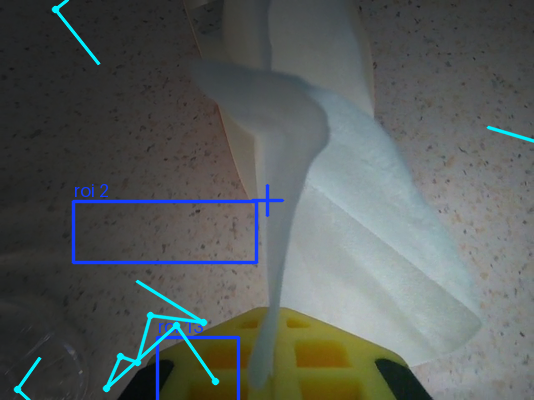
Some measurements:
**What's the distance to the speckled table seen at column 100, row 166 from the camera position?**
0.185 m

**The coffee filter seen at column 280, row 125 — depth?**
0.184 m

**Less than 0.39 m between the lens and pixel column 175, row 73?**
Yes

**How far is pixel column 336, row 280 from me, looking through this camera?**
0.181 m

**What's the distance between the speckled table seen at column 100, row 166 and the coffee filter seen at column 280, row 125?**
0.105 m

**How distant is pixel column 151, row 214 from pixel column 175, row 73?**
0.084 m

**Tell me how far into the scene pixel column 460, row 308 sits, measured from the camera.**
0.184 m

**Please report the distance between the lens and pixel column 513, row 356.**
0.186 m

